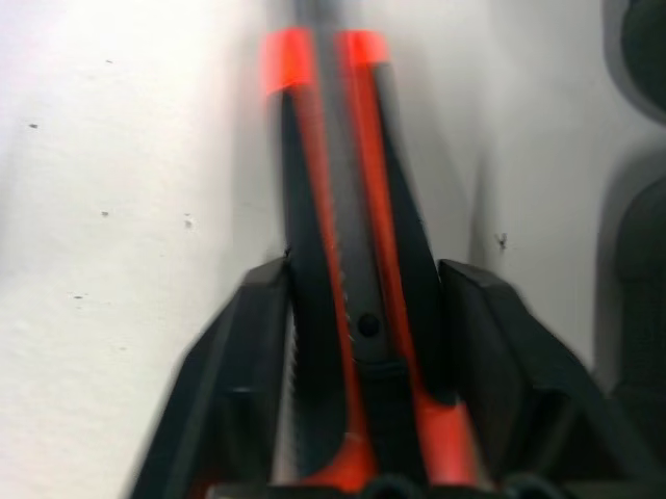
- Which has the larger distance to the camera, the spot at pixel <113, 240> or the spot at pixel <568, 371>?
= spot at pixel <113, 240>
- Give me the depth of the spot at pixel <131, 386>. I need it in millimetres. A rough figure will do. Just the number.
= 92
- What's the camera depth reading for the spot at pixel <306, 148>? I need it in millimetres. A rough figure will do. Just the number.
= 96
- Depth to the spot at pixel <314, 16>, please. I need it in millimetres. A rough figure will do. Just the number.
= 107
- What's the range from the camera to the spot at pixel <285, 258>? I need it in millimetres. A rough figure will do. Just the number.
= 97
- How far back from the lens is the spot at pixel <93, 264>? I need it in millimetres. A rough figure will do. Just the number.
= 97
